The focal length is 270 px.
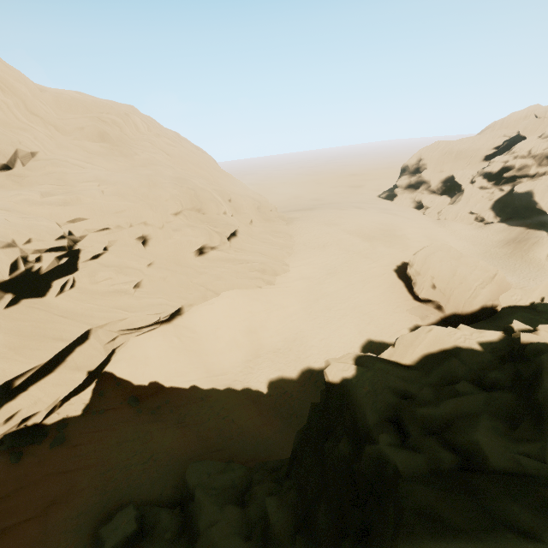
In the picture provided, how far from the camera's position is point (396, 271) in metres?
34.3

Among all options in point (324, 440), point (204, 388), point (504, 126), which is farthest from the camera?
point (504, 126)

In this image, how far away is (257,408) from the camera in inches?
754

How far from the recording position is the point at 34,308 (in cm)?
1543

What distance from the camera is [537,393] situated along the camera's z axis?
600 cm

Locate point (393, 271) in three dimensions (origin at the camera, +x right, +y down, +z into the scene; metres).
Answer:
(14.92, -0.37, 34.22)

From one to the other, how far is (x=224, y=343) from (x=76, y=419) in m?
10.8

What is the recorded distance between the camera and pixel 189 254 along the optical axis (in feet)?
82.5

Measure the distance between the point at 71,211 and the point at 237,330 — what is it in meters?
15.2

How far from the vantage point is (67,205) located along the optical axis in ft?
62.0

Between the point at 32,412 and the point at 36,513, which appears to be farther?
the point at 32,412

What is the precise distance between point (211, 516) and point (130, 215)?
19.5 meters

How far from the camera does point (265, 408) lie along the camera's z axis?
1920cm

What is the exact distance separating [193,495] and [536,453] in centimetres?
1185

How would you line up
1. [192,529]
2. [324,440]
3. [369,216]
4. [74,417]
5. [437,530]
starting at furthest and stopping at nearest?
[369,216], [74,417], [192,529], [324,440], [437,530]

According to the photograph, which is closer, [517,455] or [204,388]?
[517,455]

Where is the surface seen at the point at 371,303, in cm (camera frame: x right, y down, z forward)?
(1026, 312, 2894)

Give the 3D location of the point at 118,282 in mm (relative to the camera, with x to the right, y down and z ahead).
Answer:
(-11326, 655, 19969)

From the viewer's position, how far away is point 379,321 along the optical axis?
27.0 m

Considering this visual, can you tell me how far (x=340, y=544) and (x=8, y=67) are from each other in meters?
36.7

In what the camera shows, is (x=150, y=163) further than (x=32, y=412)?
Yes

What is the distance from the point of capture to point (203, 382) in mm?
20219

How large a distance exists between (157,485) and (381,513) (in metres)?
11.7
